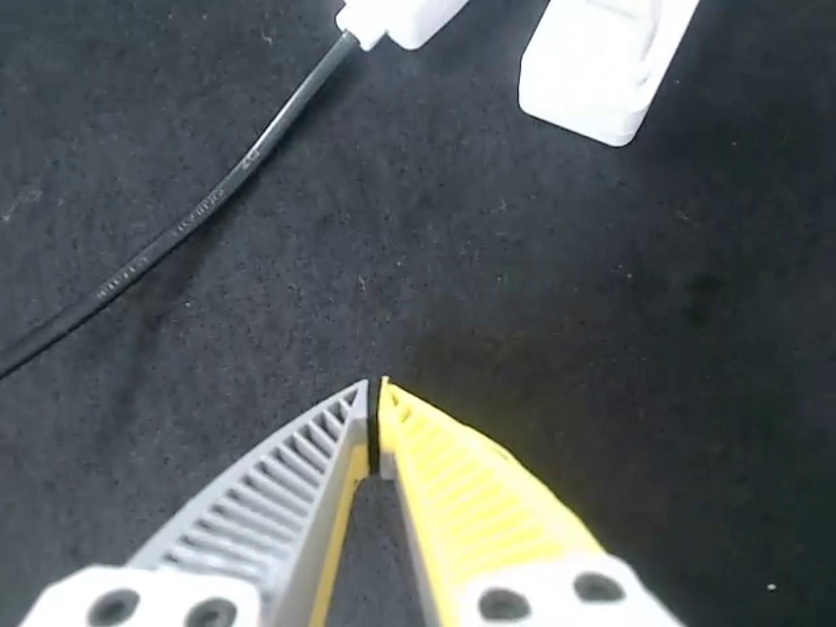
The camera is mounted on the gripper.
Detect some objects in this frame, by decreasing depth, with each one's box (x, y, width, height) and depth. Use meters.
1. black power cable: [0, 31, 358, 349], 0.150 m
2. white plug: [519, 0, 180, 146], 0.125 m

